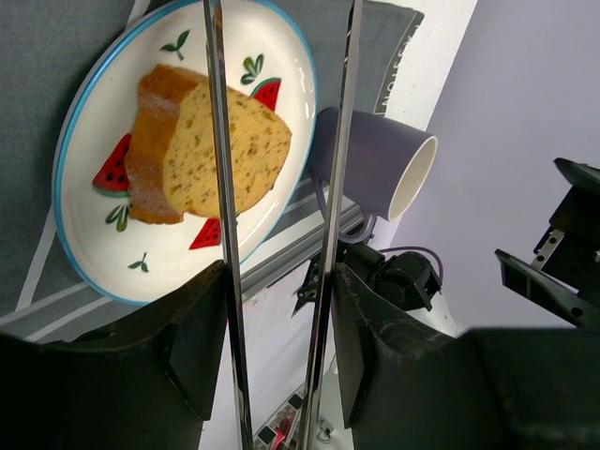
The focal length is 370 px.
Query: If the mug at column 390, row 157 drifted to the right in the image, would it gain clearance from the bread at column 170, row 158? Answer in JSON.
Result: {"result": "yes"}
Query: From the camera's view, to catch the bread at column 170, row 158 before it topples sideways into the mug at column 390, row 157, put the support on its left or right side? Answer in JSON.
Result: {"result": "right"}
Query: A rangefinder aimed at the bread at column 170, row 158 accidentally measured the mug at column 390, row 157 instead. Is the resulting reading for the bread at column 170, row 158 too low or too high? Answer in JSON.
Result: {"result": "too high"}
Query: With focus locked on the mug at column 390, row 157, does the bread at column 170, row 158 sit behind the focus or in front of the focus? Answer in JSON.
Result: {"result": "in front of the focus"}
